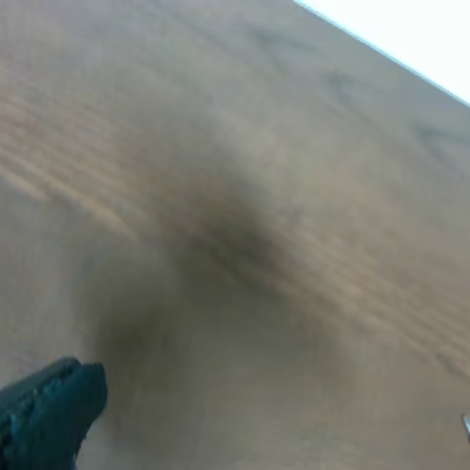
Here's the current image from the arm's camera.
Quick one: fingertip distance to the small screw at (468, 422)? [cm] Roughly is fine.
28cm
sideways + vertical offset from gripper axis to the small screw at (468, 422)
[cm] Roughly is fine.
right by 13cm, down by 20cm
